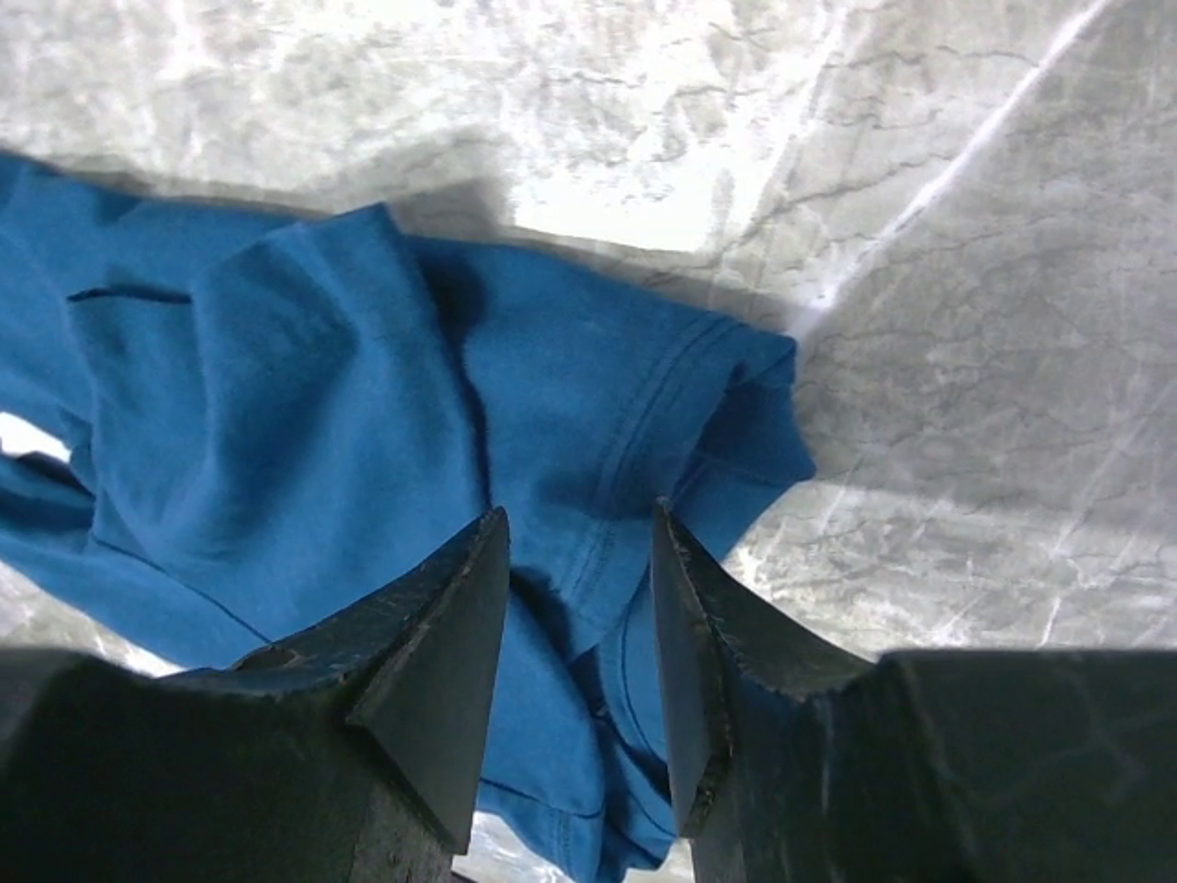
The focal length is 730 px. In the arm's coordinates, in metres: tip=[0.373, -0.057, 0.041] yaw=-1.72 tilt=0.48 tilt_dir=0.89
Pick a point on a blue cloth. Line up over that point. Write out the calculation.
Blue cloth: at (287, 400)
Where the gripper would land: (599, 496)
Gap right in the image ≈ -0.077 m
Gap up in the image ≈ 0.010 m
Image right, in the arm's axes = (cos(yaw), sin(yaw)) = (cos(-1.72), sin(-1.72)) = (-0.149, -0.989)
Image up, in the arm's axes = (-sin(yaw), cos(yaw)) = (0.989, -0.149)
Move = gap right × image right + gap up × image up = -0.077 × (-0.149, -0.989) + 0.010 × (0.989, -0.149) = (0.021, 0.075) m
New position = tip + move = (0.373, -0.057) + (0.021, 0.075) = (0.394, 0.018) m
Length of the move = √(0.021² + 0.075²) = 0.078 m
Already lined up (within 0.02 m)? 0.078 ≥ 0.02, so no
